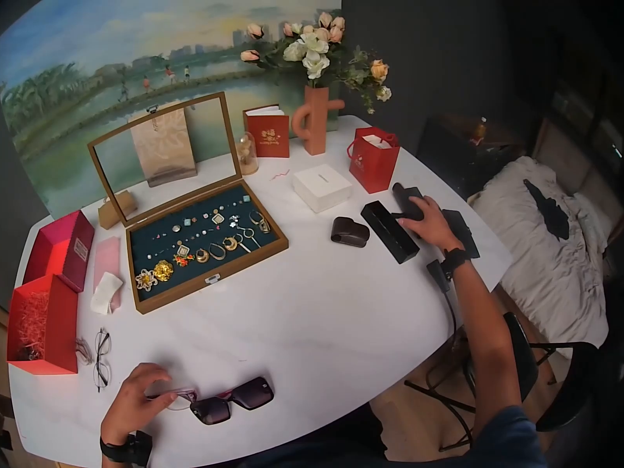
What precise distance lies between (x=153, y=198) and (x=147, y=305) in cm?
33.3

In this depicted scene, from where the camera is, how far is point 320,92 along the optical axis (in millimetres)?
595

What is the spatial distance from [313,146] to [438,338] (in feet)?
2.043

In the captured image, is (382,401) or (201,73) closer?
(201,73)

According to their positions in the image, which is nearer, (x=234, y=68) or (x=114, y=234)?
(x=114, y=234)

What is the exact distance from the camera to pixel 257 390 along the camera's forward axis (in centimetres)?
32.4

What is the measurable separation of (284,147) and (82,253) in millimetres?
665

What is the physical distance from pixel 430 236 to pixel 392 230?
0.098m

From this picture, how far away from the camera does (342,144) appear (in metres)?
0.793

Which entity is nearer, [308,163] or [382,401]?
[308,163]

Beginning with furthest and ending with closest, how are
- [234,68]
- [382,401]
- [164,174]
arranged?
[382,401] > [164,174] > [234,68]

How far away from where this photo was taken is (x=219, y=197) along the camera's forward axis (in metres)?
0.572

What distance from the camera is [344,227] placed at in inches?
19.99

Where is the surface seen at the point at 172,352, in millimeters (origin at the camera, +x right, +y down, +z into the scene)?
(-249, 220, 345)

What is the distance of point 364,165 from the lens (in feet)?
1.986

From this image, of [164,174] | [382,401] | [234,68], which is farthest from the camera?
[382,401]

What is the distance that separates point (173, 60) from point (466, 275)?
0.854 meters

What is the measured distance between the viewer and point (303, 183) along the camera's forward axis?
0.572 meters

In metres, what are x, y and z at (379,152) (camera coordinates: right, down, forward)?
(0.170, -0.200, 0.560)

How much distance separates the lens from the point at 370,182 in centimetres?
62.8

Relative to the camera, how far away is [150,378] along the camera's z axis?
0.257 metres

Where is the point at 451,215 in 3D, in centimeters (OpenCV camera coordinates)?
(39.0, -4.9, 58.8)

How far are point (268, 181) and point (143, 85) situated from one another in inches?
18.51
